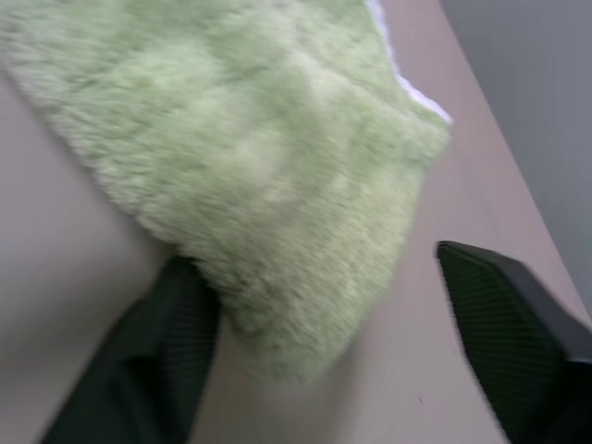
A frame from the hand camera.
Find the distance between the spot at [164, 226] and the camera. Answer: 3.0 in
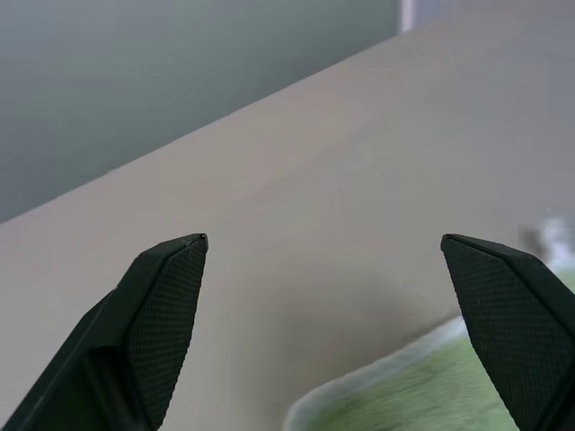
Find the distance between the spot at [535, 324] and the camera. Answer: 2.6 in
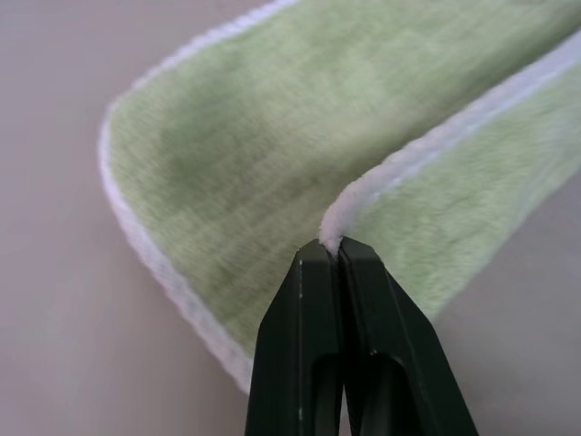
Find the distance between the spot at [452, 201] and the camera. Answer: 4.4 in
